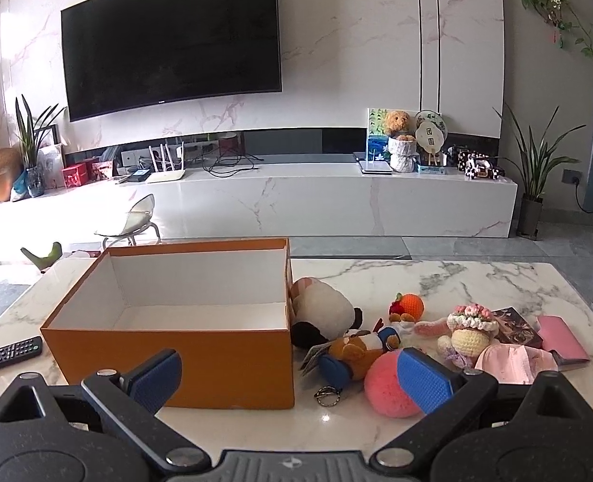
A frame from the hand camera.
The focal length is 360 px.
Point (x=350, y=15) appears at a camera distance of 1.50 meters.
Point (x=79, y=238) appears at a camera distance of 1.78 meters.
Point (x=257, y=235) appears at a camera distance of 1.75 meters.
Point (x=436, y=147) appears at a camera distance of 1.65 meters.
